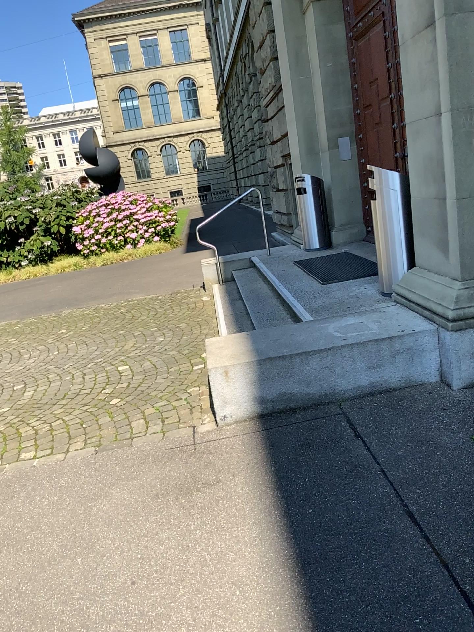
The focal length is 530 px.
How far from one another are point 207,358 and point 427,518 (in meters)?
1.68

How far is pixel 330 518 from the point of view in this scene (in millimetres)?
2326

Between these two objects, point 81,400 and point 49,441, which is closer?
point 49,441

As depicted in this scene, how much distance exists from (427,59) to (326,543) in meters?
2.84

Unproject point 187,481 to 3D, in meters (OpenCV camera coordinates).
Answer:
(-0.26, 0.92, 2.83)

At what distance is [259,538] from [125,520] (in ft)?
2.30

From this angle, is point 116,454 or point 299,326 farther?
point 299,326

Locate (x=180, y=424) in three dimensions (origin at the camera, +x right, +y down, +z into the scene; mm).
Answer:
(-388, 807, 3693)

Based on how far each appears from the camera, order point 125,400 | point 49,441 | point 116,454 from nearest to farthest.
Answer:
point 116,454 < point 49,441 < point 125,400

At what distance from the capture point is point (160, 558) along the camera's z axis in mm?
2285

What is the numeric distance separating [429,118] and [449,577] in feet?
8.50

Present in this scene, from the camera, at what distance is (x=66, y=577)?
2260 mm

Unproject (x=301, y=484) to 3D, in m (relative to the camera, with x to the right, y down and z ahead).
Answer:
(0.32, 0.86, 2.61)

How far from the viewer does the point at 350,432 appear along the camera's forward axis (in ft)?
9.84

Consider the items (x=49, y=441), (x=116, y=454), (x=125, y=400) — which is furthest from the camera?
(x=125, y=400)

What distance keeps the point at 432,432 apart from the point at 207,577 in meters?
1.45

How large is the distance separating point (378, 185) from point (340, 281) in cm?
114

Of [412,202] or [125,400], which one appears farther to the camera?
[125,400]

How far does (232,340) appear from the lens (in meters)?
3.56

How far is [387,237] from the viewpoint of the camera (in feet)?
13.3

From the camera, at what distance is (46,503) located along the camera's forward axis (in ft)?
9.23

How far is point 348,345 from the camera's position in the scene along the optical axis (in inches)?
131

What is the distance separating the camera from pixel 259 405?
3.35m
